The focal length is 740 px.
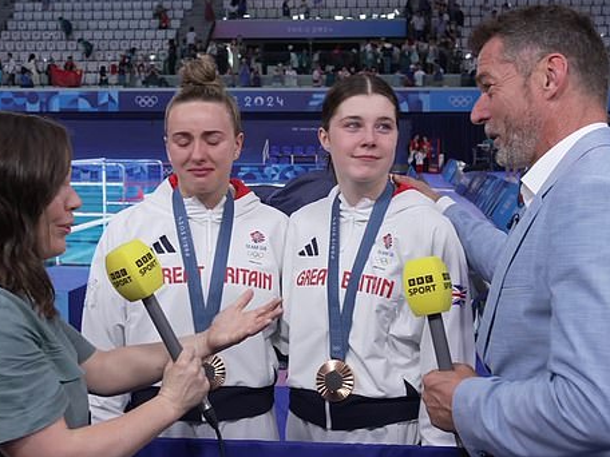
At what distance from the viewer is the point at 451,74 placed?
19.8 metres

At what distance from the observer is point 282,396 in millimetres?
3581

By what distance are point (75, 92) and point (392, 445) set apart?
19377 millimetres

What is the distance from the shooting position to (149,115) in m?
20.6

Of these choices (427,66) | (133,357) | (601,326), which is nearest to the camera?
(601,326)

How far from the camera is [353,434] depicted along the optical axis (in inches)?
80.5

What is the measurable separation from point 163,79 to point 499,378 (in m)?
19.4

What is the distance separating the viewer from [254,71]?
1996cm

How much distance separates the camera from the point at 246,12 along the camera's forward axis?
2418cm

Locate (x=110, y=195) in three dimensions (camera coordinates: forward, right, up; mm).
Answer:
(12878, -3401, 573)

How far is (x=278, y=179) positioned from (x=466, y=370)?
14.9 m

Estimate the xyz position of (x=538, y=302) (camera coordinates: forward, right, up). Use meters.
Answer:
(1.25, 0.39, -0.12)

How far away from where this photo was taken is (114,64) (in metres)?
21.0

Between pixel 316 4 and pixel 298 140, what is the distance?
20.1ft

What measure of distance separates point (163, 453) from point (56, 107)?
63.3 feet

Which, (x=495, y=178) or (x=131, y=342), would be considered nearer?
(x=131, y=342)

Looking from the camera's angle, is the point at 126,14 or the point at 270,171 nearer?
the point at 270,171

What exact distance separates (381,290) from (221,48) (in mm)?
19156

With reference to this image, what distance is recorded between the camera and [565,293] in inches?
44.5

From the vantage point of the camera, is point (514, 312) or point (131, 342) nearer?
point (514, 312)

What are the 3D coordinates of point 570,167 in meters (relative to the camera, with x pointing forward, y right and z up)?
(1.26, 0.45, 0.10)

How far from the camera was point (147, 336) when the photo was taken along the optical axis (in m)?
2.10

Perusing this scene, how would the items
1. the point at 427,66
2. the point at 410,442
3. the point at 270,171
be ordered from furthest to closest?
the point at 427,66 > the point at 270,171 > the point at 410,442
